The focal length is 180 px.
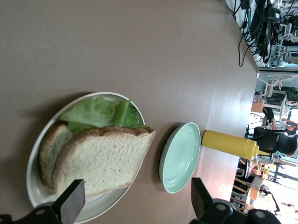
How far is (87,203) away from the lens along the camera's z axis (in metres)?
0.29

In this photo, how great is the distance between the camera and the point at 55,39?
0.718 ft

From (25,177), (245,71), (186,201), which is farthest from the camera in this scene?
(245,71)

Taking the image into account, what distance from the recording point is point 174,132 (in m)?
0.47

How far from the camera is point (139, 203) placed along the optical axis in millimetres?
424

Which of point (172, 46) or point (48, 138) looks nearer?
point (48, 138)

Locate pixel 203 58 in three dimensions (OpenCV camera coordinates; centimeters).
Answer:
(16.1, -16.8, 54.7)

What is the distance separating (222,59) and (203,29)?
204 mm

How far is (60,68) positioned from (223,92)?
2.215 ft

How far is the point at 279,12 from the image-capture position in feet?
3.41

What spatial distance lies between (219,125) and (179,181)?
364 mm

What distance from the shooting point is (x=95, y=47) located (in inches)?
10.32

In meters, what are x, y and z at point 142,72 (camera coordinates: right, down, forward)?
(-0.014, -0.081, 0.351)

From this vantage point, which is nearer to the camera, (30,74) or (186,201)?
(30,74)

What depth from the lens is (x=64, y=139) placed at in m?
0.24

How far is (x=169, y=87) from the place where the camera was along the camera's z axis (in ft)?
1.43

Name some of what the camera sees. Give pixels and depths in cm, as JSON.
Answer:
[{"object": "plate", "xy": [33, 159], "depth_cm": 21.7}, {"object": "lettuce", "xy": [100, 112], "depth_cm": 24.1}, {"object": "top toast", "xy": [100, 159], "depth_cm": 23.9}]

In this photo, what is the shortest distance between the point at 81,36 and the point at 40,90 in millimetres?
90
